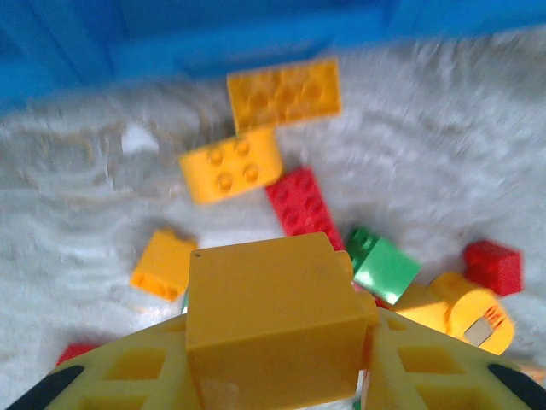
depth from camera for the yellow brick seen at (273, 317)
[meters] 0.07 m from the camera.
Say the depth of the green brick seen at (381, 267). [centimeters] The depth is 21 cm.
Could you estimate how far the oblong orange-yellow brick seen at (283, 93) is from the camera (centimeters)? About 19 cm from the camera.
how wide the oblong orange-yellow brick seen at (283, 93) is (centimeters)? About 3 cm across.
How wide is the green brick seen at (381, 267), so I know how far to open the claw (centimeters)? Somewhere near 3 cm.
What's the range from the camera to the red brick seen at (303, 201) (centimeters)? The depth is 21 cm.
